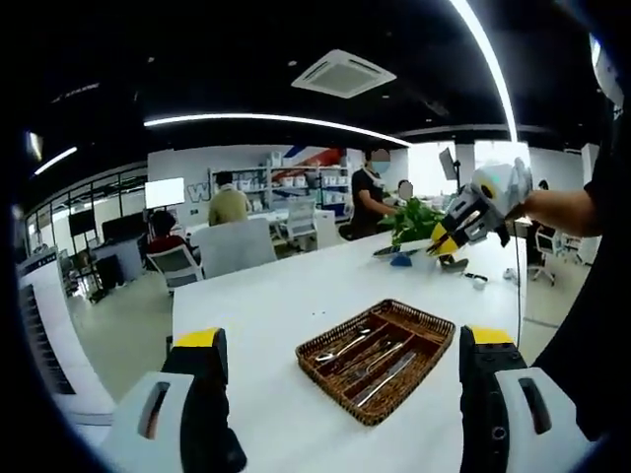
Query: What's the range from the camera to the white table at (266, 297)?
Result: about 77.1cm
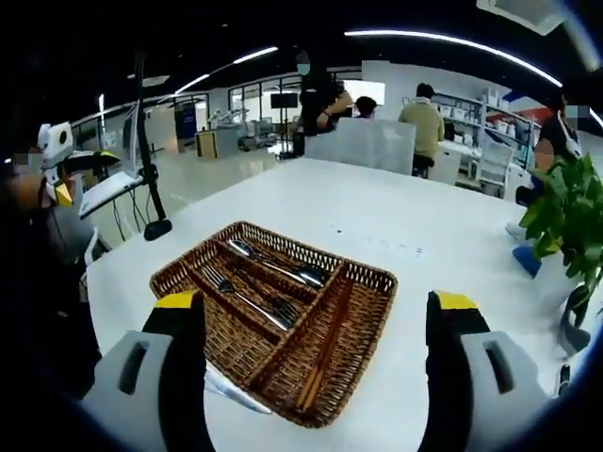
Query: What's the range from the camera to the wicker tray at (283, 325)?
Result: about 25.6cm
